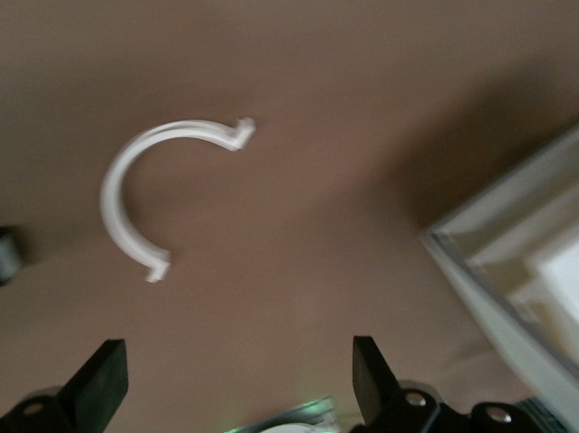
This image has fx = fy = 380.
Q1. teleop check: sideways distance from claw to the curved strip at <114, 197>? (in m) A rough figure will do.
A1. 0.14 m left

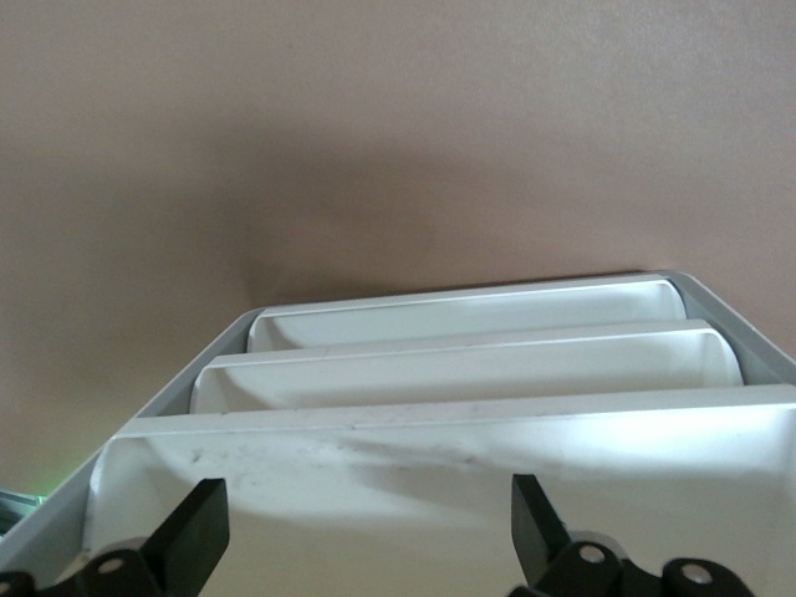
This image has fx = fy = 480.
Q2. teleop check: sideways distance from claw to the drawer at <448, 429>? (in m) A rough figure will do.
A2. 0.03 m right

